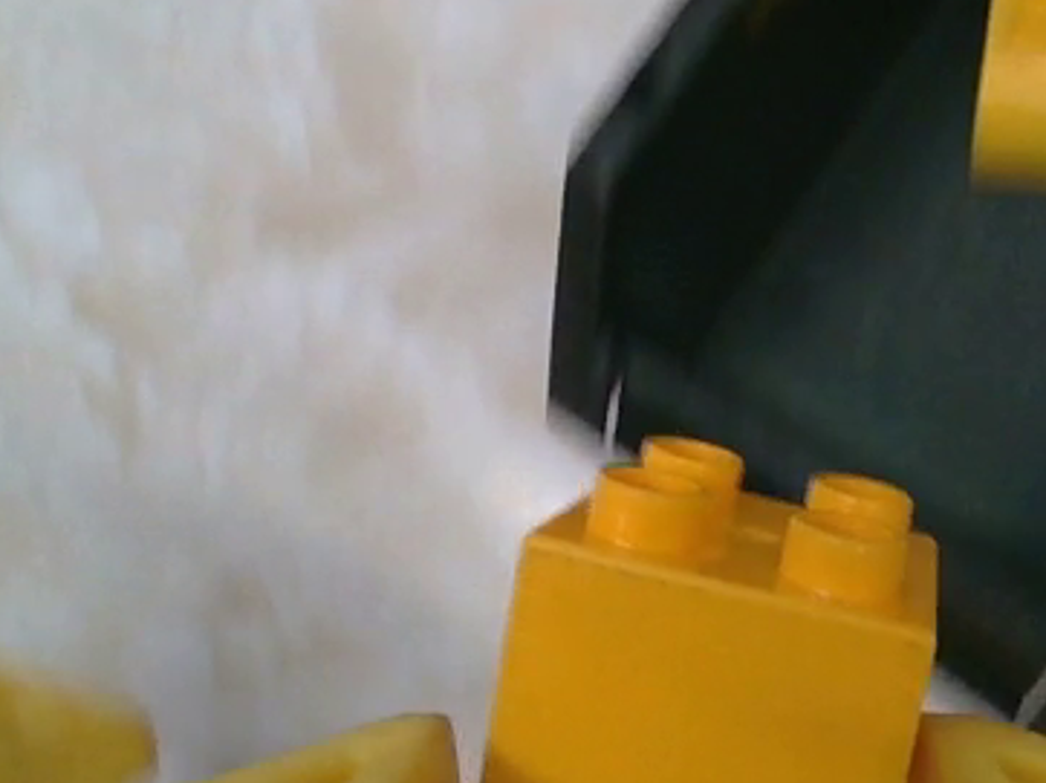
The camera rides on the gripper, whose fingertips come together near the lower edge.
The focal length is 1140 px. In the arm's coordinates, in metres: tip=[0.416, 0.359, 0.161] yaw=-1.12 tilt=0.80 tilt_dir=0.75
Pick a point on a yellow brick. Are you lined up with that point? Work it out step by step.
Yellow brick: at (700, 706)
Going straight down, the gripper lands at: (684, 771)
Error right in the image ~ 0.004 m
Error up in the image ~ 0.005 m
Image right, in the arm's axes = (cos(yaw), sin(yaw)) = (cos(-1.12), sin(-1.12)) = (0.436, -0.900)
Image up, in the arm's axes = (-sin(yaw), cos(yaw)) = (0.900, 0.436)
Move = error right * image right + error up * image up = 0.004 * (0.436, -0.900) + 0.005 * (0.900, 0.436) = (0.006, -0.001) m
Goal = tip + move = (0.416, 0.359) + (0.006, -0.001) = (0.422, 0.358) m
Length of the move = sqrt(0.006**2 + (-0.001)**2) = 0.006 m
Lined up (within 0.02 m)? 0.006 < 0.02, so yes
